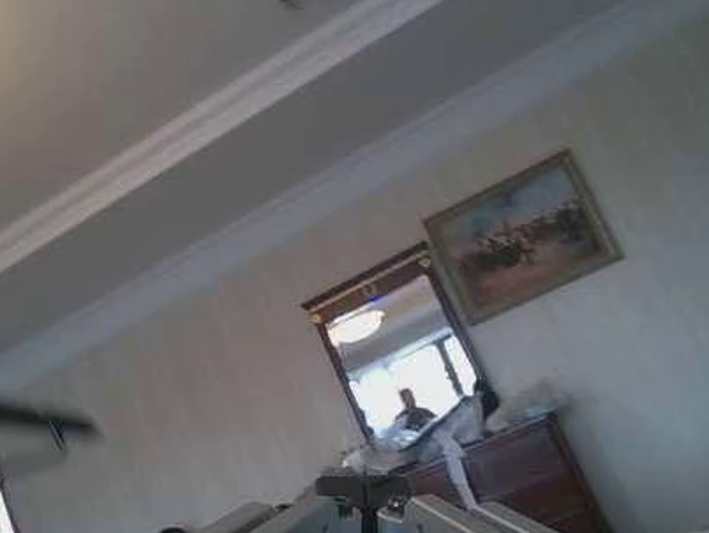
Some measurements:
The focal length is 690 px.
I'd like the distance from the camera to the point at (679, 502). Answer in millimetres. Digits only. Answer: 3202
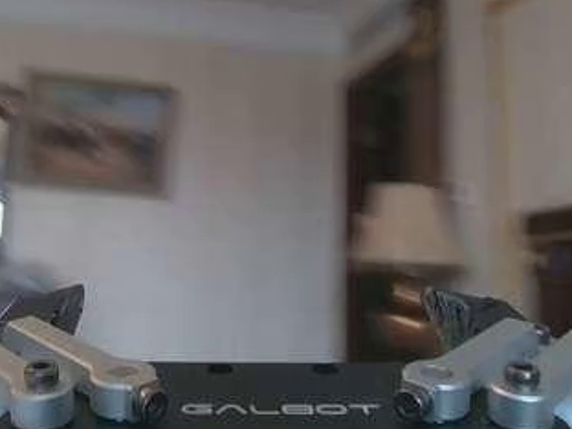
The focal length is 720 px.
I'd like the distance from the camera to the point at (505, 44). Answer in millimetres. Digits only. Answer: 2618
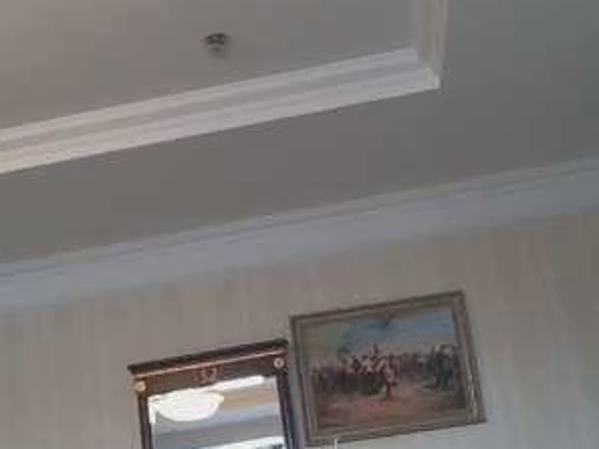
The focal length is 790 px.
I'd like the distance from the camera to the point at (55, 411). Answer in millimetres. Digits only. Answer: 3690
